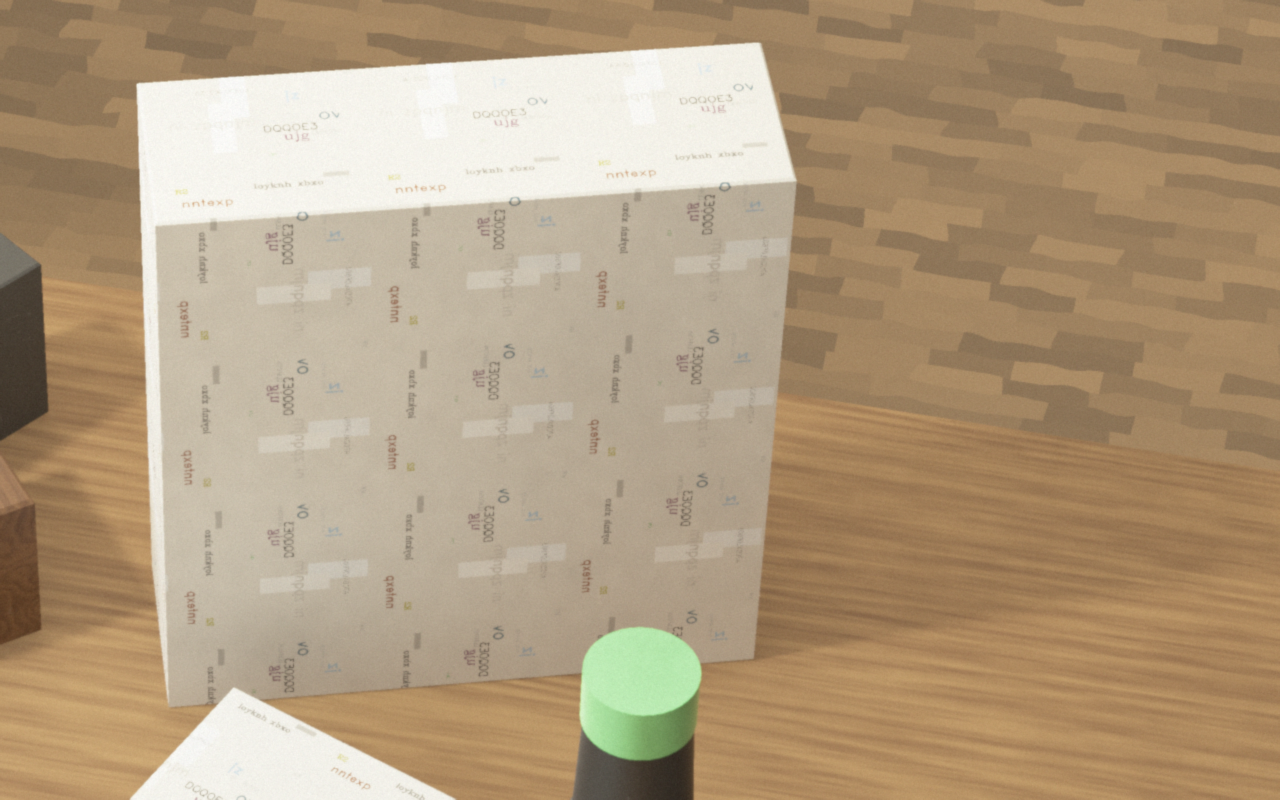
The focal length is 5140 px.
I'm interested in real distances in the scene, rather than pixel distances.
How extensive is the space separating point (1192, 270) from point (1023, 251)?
10.2cm

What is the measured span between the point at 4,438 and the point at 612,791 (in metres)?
0.420

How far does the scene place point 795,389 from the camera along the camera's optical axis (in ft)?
9.821

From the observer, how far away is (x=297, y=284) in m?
1.472

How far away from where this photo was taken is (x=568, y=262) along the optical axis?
4.864ft

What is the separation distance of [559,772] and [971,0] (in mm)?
1727

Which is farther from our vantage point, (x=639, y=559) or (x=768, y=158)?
(x=639, y=559)

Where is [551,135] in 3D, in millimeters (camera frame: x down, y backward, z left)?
(-76, -1482, 26)

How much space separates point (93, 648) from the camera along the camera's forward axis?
1.608 meters

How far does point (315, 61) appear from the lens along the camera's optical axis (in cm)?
318.1

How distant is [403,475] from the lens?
1.534 meters

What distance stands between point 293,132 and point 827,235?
64.00 inches

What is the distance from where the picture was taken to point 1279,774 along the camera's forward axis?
159.3 cm

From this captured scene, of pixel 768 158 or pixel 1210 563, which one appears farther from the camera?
pixel 1210 563

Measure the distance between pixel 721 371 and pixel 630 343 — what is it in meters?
0.031

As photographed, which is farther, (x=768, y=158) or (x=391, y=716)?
(x=391, y=716)

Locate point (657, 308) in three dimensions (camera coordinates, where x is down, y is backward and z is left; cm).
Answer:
(-2.7, -150.1, -0.5)

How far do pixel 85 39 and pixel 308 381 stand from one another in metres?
1.717

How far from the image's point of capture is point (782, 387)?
299.4 centimetres

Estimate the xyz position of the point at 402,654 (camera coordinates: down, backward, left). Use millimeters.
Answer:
(79, -1590, 74)

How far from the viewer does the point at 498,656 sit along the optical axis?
1.597m
